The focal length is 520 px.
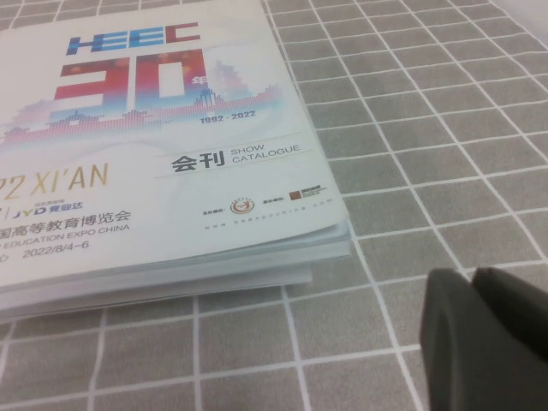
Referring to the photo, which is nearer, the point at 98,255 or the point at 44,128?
the point at 98,255

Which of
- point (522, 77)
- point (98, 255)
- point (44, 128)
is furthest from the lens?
point (522, 77)

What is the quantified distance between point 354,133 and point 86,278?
217mm

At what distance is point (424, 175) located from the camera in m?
0.324

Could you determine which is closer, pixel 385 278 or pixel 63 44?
pixel 385 278

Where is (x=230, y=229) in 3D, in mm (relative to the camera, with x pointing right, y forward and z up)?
(-16, 221, -8)

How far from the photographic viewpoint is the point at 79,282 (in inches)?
8.33

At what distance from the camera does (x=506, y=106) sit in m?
0.378

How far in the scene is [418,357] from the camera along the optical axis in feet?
0.765

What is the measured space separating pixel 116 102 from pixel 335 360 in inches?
7.51

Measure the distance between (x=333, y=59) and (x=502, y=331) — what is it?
40.5 centimetres

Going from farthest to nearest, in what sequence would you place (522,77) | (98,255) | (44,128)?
(522,77) → (44,128) → (98,255)

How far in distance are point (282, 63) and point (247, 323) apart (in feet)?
0.547

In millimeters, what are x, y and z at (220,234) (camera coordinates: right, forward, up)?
(-20, 219, -10)

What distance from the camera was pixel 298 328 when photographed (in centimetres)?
24.6

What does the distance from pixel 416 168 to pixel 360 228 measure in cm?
6.7

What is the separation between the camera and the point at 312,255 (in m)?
0.223

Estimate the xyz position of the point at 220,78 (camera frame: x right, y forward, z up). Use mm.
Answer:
(-29, 317, 82)

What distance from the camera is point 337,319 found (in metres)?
0.249

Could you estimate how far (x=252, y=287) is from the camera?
247 millimetres

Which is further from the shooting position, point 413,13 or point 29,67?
point 413,13

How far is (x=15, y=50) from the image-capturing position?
0.364 m

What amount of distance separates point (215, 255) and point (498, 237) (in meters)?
0.163
